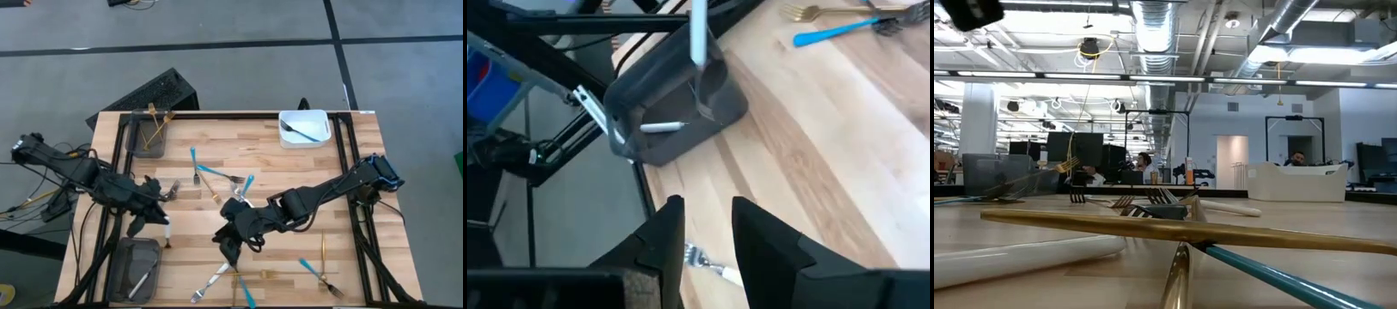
- How far to go forward till I'm level with the white-handled fork at pixel (706, 259)?
a) 20.6 cm b) 9.4 cm
- a)
- in gripper frame, up/down to the white-handled fork at pixel (706, 259)?
a) 19.2 cm down b) 19.2 cm up
- a)
